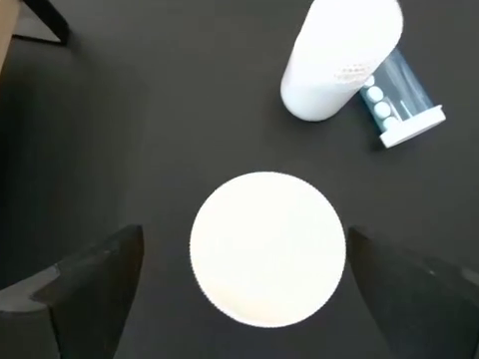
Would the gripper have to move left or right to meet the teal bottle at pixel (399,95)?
Right
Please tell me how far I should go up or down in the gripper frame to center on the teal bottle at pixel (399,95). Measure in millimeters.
Up 43 millimeters
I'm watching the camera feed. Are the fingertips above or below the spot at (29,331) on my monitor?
Above
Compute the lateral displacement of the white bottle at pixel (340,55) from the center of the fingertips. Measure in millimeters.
Right 32 millimeters
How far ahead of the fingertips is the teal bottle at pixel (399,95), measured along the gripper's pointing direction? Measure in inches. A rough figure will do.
2 inches
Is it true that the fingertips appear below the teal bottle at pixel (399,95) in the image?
Yes
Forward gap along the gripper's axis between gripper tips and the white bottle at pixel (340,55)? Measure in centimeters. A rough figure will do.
2 centimeters
